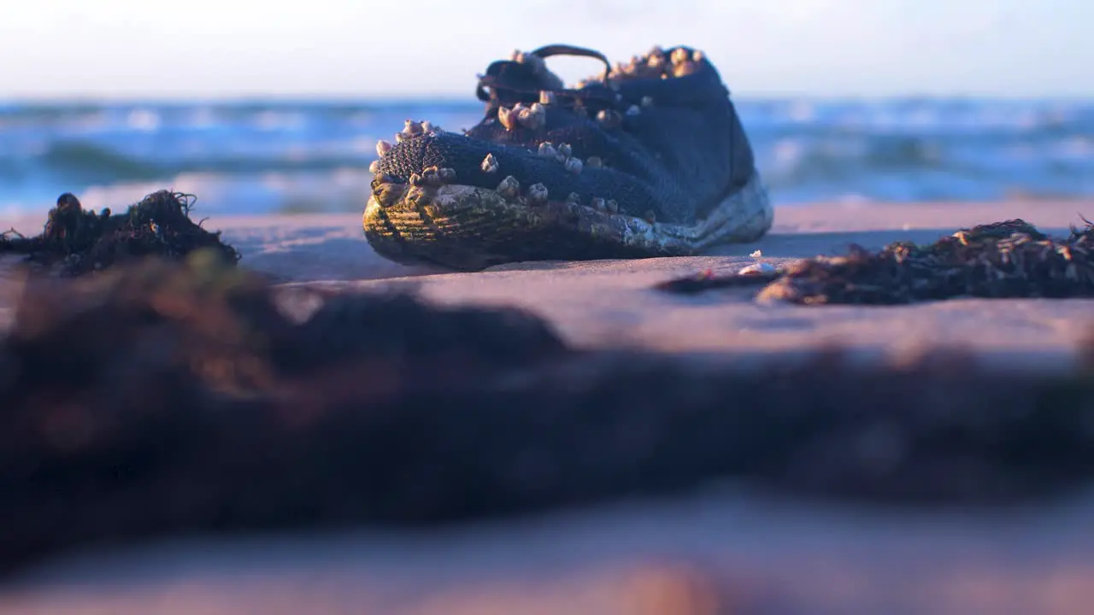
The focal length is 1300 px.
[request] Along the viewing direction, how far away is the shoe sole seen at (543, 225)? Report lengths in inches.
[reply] 27.6 inches.
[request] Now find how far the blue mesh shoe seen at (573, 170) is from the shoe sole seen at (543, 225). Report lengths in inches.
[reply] 1.7 inches.
